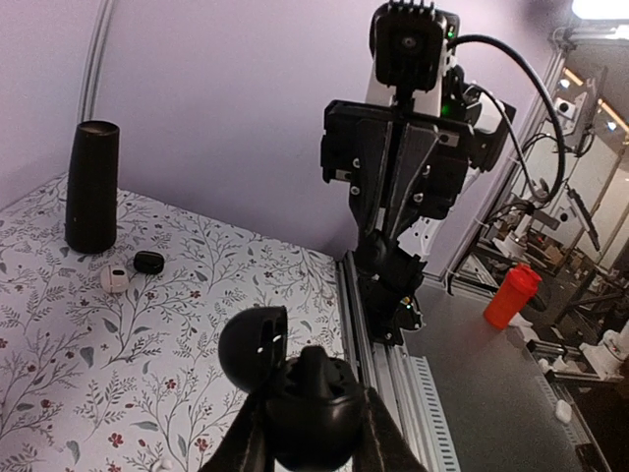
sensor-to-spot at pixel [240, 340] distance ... 8 cm
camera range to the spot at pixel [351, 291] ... 68 cm
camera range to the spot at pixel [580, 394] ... 59 cm
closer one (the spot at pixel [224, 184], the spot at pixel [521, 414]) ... The spot at pixel [521, 414]
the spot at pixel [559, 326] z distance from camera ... 265 cm
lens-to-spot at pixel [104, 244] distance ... 50 cm
